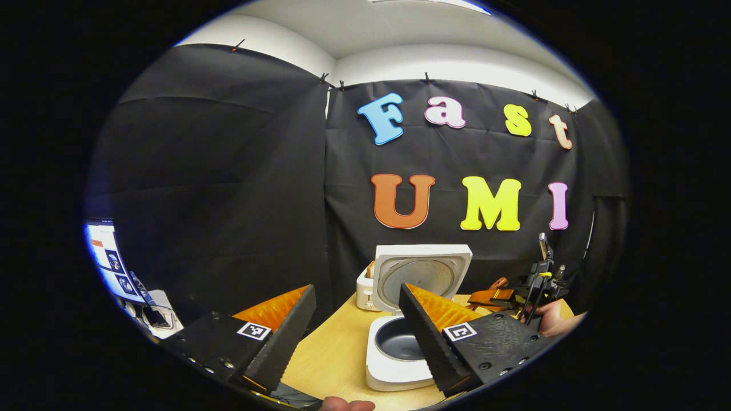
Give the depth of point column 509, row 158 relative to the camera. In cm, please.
About 70.1 centimeters.
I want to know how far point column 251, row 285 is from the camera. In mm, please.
It's roughly 571 millimeters from the lens.
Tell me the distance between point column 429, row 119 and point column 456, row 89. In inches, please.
Somewhere around 12.7 inches.
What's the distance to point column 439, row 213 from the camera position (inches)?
Roughly 32.9 inches.
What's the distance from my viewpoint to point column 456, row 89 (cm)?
The camera is 75.4 centimeters from point column 456, row 89.
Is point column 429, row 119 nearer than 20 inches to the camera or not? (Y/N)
N.
